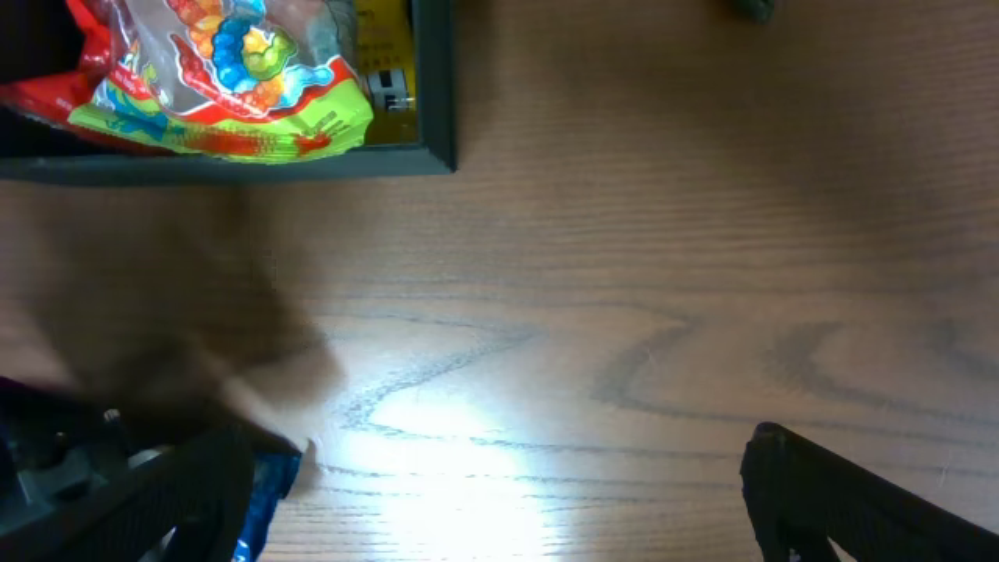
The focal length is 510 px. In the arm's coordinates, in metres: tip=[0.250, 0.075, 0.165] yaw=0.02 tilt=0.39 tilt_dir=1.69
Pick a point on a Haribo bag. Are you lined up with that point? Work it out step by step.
Haribo bag: at (230, 86)
Going straight down, the gripper lands at: (510, 329)
Offset right in the image ≈ -0.094 m
Offset up in the image ≈ 0.096 m
Image right, in the arm's axes = (cos(yaw), sin(yaw)) = (cos(0.02), sin(0.02)) = (1.000, 0.020)
Image up, in the arm's axes = (-sin(yaw), cos(yaw)) = (-0.020, 1.000)
Move = offset right × image right + offset up × image up = -0.094 × (1.000, 0.020) + 0.096 × (-0.020, 1.000) = (-0.096, 0.094) m
Goal = tip + move = (0.250, 0.075) + (-0.096, 0.094) = (0.154, 0.169) m
Length of the move = √((-0.096)² + 0.094²) = 0.134 m
Lined up (within 0.02 m)? 0.134 ≥ 0.02, so no
